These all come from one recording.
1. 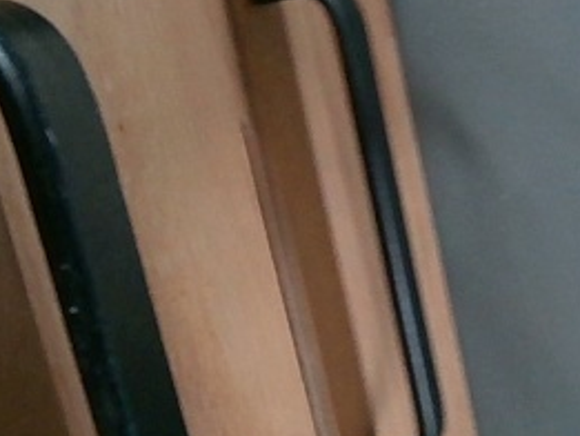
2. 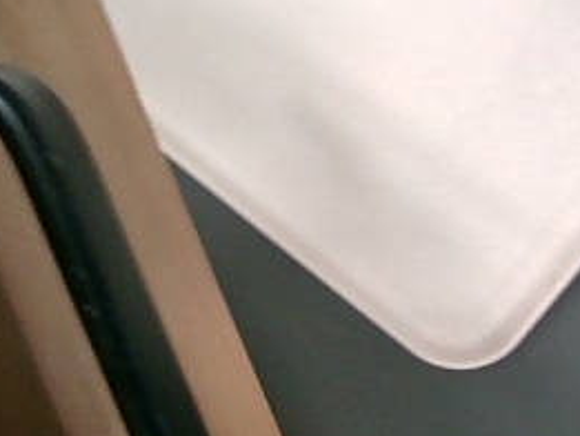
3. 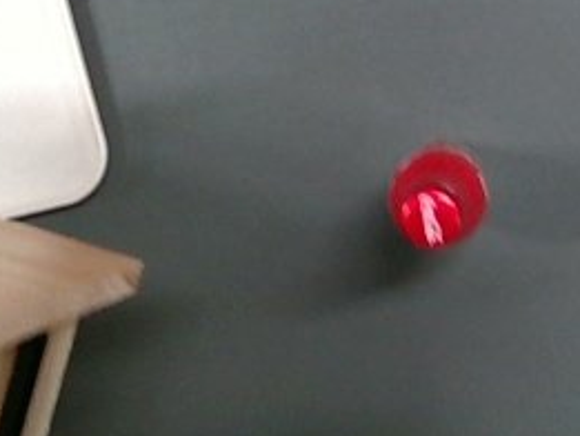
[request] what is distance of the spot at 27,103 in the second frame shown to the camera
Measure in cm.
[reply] 15.3 centimetres
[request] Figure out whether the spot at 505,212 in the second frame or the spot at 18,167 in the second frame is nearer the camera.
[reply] the spot at 18,167 in the second frame
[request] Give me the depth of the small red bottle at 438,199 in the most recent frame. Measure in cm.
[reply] 38.4 centimetres
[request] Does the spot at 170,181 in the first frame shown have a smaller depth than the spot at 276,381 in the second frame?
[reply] yes
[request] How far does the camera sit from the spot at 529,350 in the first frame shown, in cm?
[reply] 40.5 centimetres
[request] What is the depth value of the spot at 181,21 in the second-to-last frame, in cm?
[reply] 42.2 centimetres
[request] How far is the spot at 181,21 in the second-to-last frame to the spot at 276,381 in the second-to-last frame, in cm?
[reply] 18.2 centimetres
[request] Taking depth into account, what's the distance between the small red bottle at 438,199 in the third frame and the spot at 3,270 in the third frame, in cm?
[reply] 17.8 centimetres
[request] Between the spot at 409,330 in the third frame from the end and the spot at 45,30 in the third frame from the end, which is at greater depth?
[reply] the spot at 409,330 in the third frame from the end
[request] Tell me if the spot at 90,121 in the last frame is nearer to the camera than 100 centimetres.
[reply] yes
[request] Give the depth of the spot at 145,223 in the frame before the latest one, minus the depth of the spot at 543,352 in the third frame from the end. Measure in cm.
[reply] -16.7 centimetres
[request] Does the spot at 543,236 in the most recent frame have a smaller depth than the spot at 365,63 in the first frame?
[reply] no
